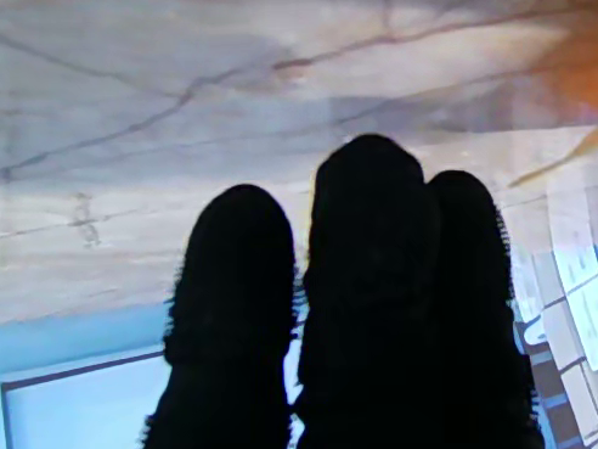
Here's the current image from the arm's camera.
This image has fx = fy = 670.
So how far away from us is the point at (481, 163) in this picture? around 19.5 cm
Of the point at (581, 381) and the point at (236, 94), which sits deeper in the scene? the point at (581, 381)
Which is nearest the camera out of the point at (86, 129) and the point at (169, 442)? the point at (169, 442)
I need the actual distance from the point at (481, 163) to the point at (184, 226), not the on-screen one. around 10.0 cm
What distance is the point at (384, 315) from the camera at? around 9.8 cm
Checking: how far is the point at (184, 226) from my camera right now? around 23.4 cm
